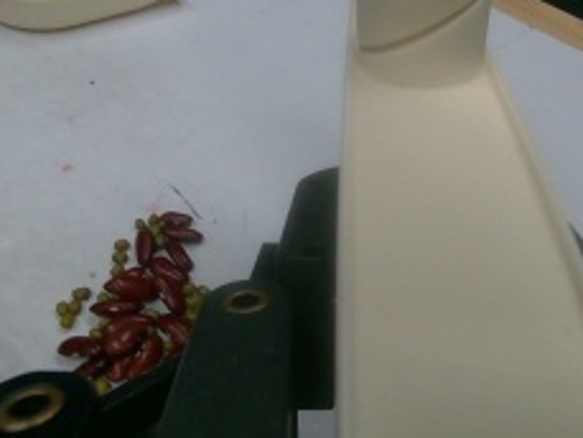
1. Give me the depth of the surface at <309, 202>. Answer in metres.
0.096
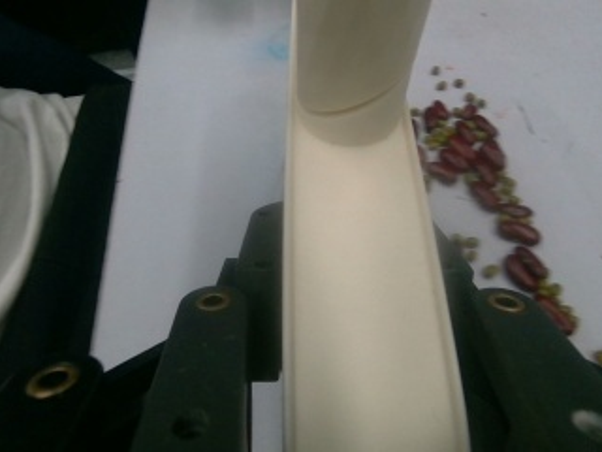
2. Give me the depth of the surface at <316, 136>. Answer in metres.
0.096
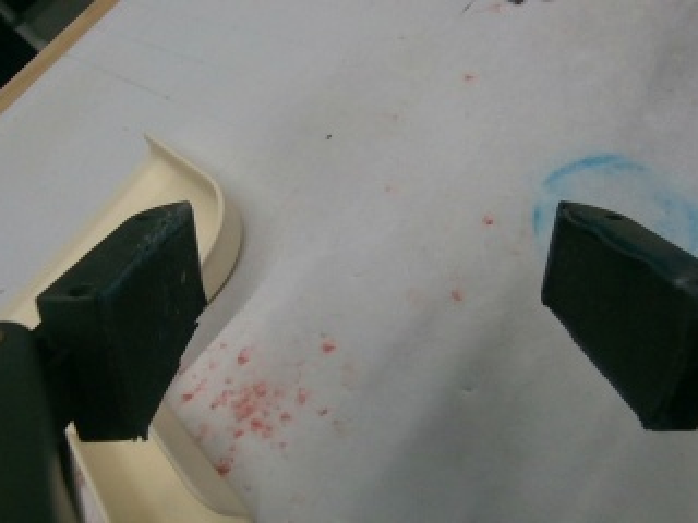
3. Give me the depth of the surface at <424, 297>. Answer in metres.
0.156
